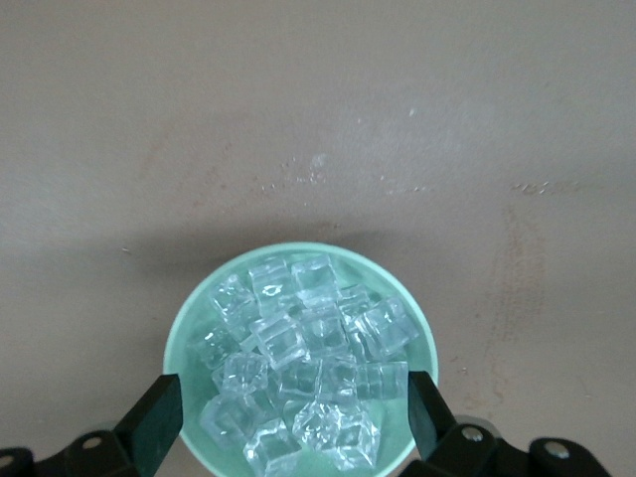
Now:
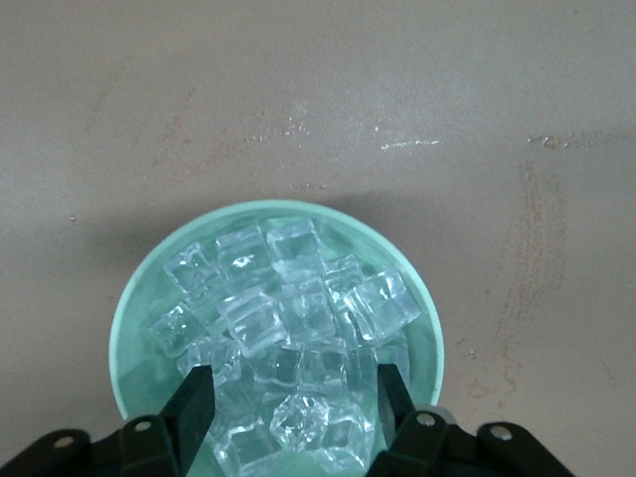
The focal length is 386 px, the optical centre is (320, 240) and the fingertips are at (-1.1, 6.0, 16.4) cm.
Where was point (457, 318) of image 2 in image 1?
[451, 339]
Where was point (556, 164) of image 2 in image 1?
[534, 208]
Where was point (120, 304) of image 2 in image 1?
[174, 325]
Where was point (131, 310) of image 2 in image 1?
[182, 330]
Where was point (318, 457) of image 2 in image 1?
[332, 456]
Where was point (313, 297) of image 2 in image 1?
[329, 320]
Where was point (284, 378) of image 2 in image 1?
[304, 389]
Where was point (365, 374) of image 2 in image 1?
[372, 385]
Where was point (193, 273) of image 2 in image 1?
[231, 299]
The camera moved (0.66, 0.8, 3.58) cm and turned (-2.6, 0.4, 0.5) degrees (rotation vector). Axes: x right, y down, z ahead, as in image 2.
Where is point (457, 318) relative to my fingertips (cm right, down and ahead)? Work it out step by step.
Match in image 1: (451, 339)
Lens distortion: small
Without the rotation = (451, 339) rotated by (2.6, -0.4, -0.5) degrees = (447, 319)
Disparity in x = 447 - 457 = -10 px
Pixels from centre = 447 - 320 = 127 px
Depth = (focal length × move right - pixels from centre × move ahead) / disparity = (386 × 0.66 - 127 × 3.58) / (-10) = (254.76 - 454.66) / (-10) = -199.9 / (-10) = 20.0 cm
Right of the camera = (x - centre x) × depth / focal length = (457 - 320) × 20.0 / 386 = 7.1 cm
Down from the camera = (y - centre y) × depth / focal length = (318 - 240) × 20.0 / 386 = 4.0 cm
From the fingertips = (right, down, depth) - fingertips = (7.1, 4.0, 20.0) - (-1.1, 6.0, 16.4) = (8.2, -2.0, 3.6) cm
Between the fingers? no
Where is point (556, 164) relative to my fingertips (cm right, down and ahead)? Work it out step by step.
Match in image 1: (534, 208)
Lens distortion: small
Without the rotation = (534, 208) rotated by (2.6, -0.4, -0.5) degrees = (531, 189)
Disparity in x = 531 - 556 = -25 px
Pixels from centre = 531 - 320 = 211 px
Depth = (focal length × move right - pixels from centre × move ahead) / disparity = (386 × 0.66 - 211 × 3.58) / (-25) = (254.76 - 755.38) / (-25) = -500.62 / (-25) = 20.0 cm
Right of the camera ≈ 12.4 cm
Down from the camera ≈ -4.0 cm
From the fingertips = (right, down, depth) - fingertips = (12.4, -4.0, 20.0) - (-1.1, 6.0, 16.4) = (13.5, -10.0, 3.6) cm
Between the fingers? no
